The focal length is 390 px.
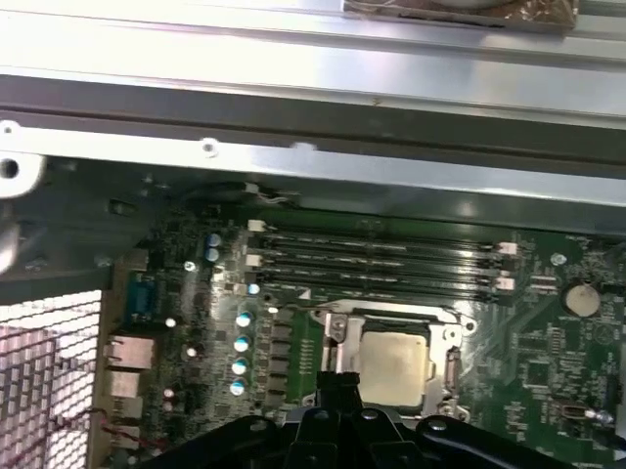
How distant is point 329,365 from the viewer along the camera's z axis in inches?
9.05

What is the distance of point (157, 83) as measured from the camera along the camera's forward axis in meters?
0.270

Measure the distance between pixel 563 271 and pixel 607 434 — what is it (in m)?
0.103

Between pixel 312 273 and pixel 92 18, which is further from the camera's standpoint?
pixel 92 18

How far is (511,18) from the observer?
0.852 ft

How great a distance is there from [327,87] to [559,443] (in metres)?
0.274

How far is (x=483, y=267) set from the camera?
23.6 centimetres

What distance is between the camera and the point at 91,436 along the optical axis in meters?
0.204

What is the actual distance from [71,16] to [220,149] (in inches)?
10.40

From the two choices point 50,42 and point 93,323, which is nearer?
point 93,323

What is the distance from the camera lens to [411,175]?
3.67 inches

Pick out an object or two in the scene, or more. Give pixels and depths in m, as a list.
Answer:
- cpu cover (448, 343): 0.233 m

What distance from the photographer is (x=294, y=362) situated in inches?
9.41

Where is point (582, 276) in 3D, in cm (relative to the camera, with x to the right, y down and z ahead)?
(17.0, 2.3, 24.0)

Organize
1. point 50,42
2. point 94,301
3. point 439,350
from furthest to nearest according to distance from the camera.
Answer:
point 50,42, point 439,350, point 94,301

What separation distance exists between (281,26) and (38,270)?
0.729 ft

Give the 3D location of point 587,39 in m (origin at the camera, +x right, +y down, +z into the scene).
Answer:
(0.192, -0.139, 0.267)

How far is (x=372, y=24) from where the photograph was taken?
270mm
